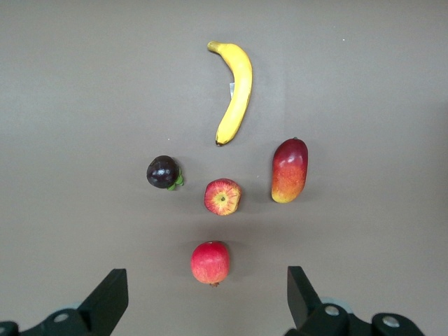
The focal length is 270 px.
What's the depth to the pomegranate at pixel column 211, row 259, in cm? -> About 50.0cm
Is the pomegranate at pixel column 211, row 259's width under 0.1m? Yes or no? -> Yes
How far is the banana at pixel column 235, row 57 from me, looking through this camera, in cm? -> About 46.9cm
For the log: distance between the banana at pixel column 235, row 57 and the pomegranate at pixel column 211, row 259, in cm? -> About 36.3cm
